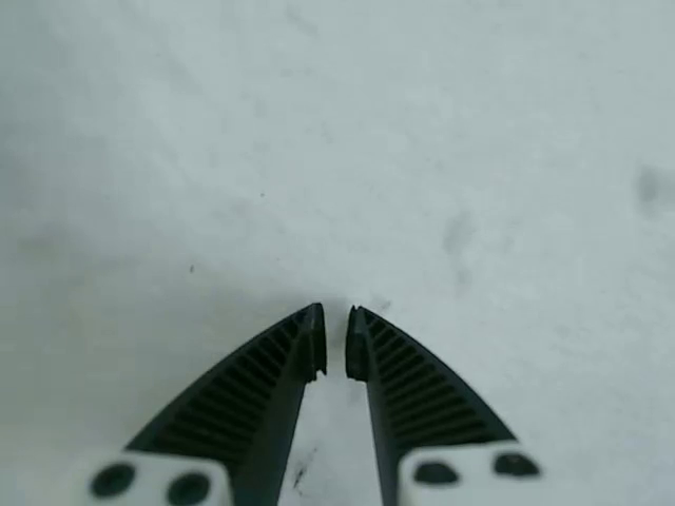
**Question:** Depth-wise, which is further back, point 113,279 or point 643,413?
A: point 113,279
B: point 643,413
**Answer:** B

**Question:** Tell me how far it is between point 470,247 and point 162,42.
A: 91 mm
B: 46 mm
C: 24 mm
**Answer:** A

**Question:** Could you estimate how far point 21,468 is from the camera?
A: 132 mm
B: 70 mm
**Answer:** A

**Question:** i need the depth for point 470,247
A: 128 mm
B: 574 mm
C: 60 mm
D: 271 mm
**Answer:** A

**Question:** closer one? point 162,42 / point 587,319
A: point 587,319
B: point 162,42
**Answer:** B

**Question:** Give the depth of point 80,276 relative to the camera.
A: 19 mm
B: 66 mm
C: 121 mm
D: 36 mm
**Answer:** C

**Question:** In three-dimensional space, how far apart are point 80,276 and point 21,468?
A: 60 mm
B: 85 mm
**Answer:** A

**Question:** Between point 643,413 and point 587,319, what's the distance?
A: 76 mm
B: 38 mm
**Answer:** B

